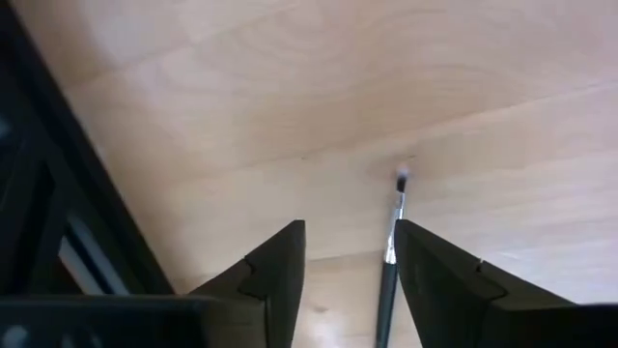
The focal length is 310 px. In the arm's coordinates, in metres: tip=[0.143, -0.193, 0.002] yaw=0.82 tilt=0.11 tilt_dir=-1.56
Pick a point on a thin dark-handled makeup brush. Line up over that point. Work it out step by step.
Thin dark-handled makeup brush: at (382, 305)
Spot straight below the gripper: (340, 205)
Error right in the image ≈ 0.020 m
Error up in the image ≈ -0.052 m
Image right, in the arm's axes = (cos(yaw), sin(yaw)) = (cos(0.82), sin(0.82)) = (0.682, 0.731)
Image up, in the arm's axes = (-sin(yaw), cos(yaw)) = (-0.731, 0.682)
Move = error right · image right + error up · image up = 0.020 · (0.682, 0.731) + (-0.052) · (-0.731, 0.682) = (0.052, -0.021) m
Goal = tip + move = (0.143, -0.193) + (0.052, -0.021) = (0.195, -0.214) m
Length of the move = √(0.052² + (-0.021)²) = 0.056 m
Already lined up (within 0.02 m)? 0.056 ≥ 0.02, so no
